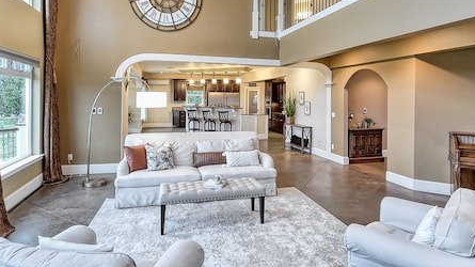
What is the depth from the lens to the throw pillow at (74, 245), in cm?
151.8
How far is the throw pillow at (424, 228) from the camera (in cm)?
210.7
